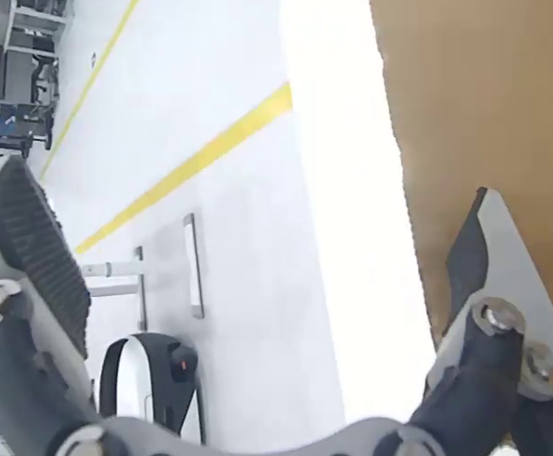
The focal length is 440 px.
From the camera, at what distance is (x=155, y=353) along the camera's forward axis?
1.766m

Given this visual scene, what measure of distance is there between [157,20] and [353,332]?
7.817 feet

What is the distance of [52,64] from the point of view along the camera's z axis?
4362 mm

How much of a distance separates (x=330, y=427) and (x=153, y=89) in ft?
6.257

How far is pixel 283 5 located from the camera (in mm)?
551

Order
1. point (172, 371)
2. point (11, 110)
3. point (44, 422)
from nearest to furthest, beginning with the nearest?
point (44, 422) → point (172, 371) → point (11, 110)

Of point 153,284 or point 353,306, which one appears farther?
point 153,284

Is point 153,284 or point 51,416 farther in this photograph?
point 153,284

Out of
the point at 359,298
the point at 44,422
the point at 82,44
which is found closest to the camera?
the point at 44,422

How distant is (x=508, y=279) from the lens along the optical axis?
95 mm

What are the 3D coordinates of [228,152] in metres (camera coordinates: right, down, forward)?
(-0.196, -0.309, 1.754)

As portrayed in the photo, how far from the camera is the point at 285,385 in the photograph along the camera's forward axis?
1.496 metres

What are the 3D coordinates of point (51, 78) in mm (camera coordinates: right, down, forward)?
(-2422, -1586, 4358)

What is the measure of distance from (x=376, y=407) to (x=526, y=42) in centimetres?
39.9

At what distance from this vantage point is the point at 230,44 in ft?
5.688

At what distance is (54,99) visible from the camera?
14.366 feet

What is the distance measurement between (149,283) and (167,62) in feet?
3.945

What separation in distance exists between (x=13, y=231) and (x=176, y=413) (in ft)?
6.205

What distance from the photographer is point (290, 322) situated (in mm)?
1468

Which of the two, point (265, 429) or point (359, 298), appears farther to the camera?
point (265, 429)

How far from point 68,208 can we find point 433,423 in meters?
4.223

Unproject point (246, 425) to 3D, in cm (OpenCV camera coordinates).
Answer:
(-11.1, 71.7, 166.9)

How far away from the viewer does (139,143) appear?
2513mm
